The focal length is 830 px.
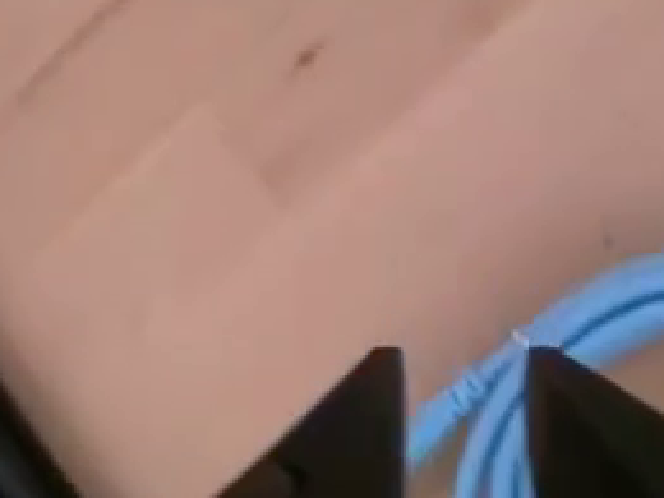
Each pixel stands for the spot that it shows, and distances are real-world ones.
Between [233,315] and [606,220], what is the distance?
4.64 inches

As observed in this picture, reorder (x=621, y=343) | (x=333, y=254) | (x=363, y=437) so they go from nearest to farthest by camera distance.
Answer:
1. (x=363, y=437)
2. (x=621, y=343)
3. (x=333, y=254)

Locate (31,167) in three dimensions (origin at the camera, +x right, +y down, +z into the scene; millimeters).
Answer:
(-101, -28, 286)

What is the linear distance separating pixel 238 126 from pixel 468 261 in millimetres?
84

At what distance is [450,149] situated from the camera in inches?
9.56

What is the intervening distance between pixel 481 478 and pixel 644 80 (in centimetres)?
12.4

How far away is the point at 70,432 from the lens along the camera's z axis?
0.936 feet

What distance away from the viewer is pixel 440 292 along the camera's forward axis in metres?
0.24

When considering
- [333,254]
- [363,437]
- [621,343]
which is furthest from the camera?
[333,254]

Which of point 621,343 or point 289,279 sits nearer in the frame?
point 621,343

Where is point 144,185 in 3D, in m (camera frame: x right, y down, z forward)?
(-0.061, -0.021, 0.274)

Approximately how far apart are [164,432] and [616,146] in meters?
0.17

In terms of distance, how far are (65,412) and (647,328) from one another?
19.0cm

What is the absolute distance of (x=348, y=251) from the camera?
254mm

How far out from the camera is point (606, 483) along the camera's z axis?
0.07 m

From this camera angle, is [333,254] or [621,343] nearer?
[621,343]

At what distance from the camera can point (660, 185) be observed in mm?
226

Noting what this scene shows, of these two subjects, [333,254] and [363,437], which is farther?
[333,254]

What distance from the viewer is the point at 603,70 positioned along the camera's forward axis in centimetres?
22.9

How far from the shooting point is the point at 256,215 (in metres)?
0.26

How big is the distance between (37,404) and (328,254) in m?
0.12

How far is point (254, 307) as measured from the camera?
0.26 metres

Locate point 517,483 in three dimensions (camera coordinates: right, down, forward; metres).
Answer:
(0.054, 0.068, 0.237)
